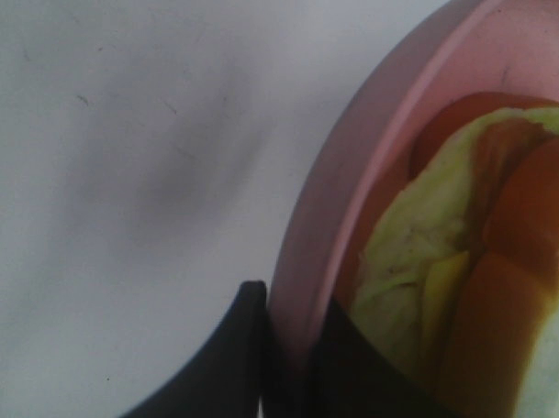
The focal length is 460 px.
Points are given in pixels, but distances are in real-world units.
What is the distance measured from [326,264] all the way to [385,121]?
2.8cm

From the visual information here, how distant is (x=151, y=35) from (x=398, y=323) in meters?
0.196

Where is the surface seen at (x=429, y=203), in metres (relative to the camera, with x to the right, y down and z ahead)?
(0.037, -0.001, 0.114)

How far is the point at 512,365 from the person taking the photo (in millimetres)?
101

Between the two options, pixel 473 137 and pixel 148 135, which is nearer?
pixel 473 137

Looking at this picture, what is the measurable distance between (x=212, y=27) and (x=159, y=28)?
0.030 metres

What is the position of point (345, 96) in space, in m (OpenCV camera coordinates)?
(0.045, -0.076, 0.308)

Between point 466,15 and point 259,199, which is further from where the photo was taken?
point 259,199

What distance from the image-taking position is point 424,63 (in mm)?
86

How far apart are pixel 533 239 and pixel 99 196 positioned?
198mm

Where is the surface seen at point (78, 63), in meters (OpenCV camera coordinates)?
(-0.098, -0.071, 0.222)

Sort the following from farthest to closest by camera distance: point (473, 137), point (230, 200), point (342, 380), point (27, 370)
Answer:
point (230, 200)
point (27, 370)
point (473, 137)
point (342, 380)

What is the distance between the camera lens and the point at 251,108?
0.273 meters

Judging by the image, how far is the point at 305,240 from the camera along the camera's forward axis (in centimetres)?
9.0

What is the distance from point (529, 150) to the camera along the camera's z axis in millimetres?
114

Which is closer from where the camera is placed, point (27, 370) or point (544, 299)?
point (544, 299)

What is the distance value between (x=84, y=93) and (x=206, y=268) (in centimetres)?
11.5

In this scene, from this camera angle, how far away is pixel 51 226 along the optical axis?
0.738 ft

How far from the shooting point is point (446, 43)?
0.086 m

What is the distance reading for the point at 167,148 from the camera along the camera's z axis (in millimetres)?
249

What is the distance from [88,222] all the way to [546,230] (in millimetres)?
204

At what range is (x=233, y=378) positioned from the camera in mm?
74

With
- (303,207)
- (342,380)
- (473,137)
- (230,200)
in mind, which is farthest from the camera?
(230,200)
